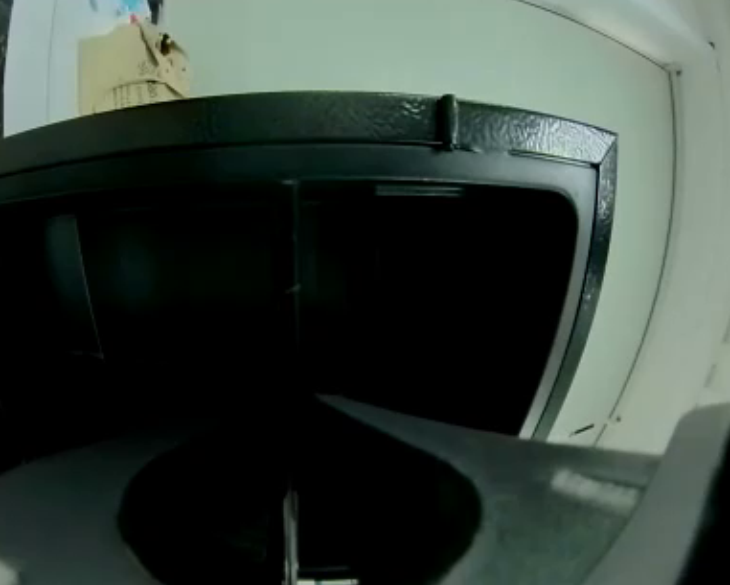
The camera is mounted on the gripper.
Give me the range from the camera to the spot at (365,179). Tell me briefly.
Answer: The estimated depth of the spot at (365,179) from the camera is 11.4 centimeters.
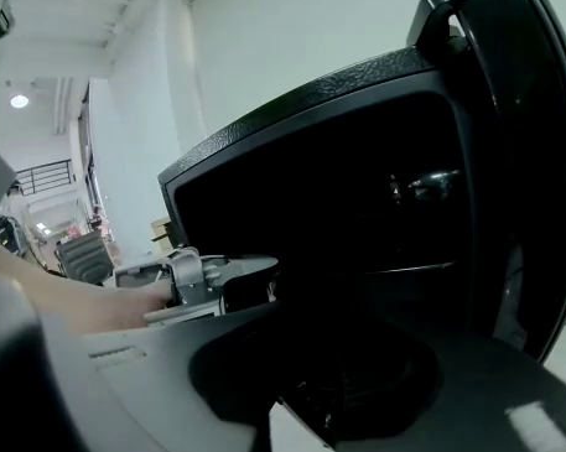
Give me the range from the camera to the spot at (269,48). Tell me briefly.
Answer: The estimated depth of the spot at (269,48) from the camera is 65.7 centimeters.
